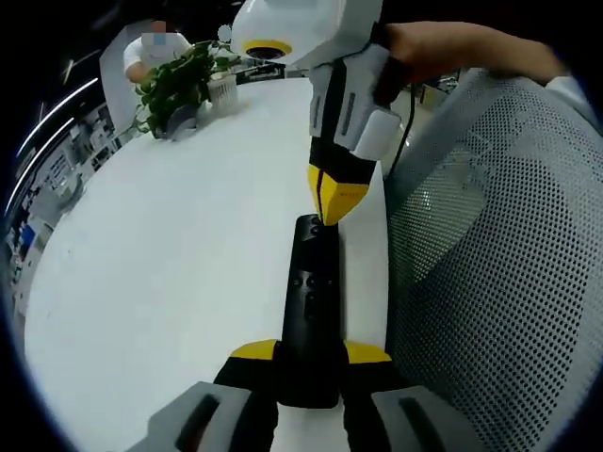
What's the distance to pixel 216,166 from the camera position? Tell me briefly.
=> Roughly 27.0 cm from the viewpoint.
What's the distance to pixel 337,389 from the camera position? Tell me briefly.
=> Roughly 9.0 cm from the viewpoint.
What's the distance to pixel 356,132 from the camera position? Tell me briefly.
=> Roughly 8.7 cm from the viewpoint.
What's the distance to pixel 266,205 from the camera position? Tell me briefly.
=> Roughly 20.8 cm from the viewpoint.
